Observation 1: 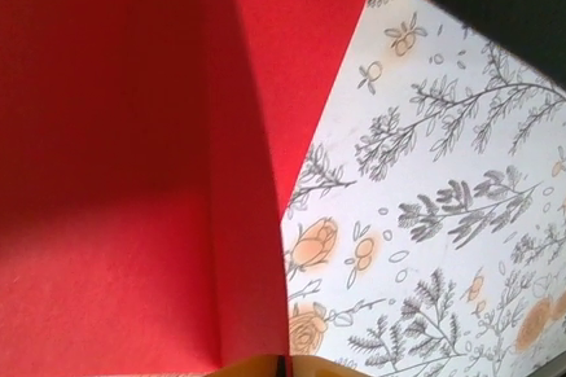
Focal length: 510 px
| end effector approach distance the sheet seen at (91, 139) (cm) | 3.3 |
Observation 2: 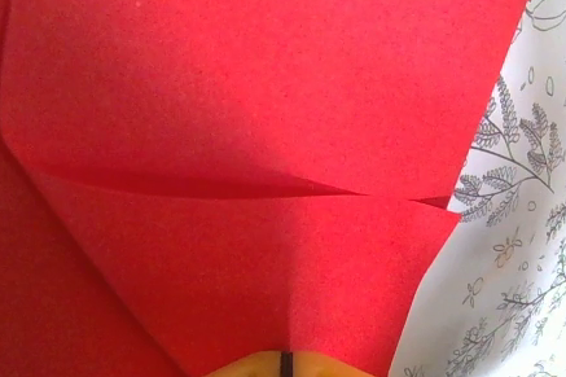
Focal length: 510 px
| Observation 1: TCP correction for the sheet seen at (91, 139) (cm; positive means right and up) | -4.2, 3.4 |
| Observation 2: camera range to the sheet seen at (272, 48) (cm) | 7.1 |
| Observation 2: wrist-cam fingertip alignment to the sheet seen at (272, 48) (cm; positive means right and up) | -0.2, 5.9 |
